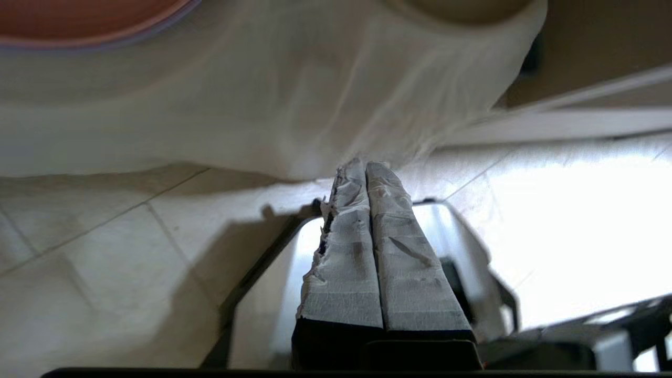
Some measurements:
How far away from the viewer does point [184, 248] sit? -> 64.8 centimetres
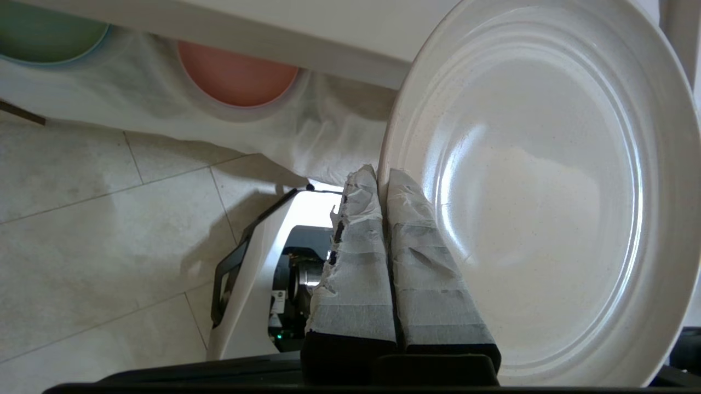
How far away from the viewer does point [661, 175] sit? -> 18.6 centimetres
